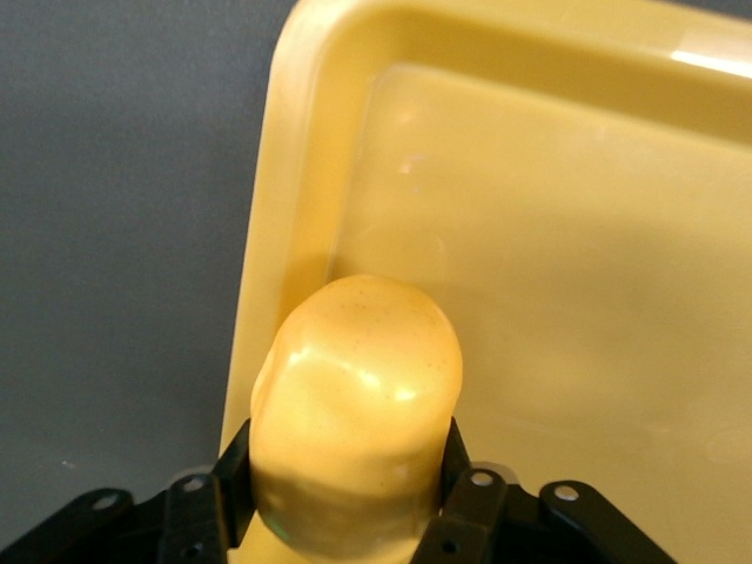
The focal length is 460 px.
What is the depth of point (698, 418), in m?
0.182
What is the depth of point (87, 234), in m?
0.184
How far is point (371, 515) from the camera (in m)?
0.122
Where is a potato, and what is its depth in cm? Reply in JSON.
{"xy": [358, 411], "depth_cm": 12.0}
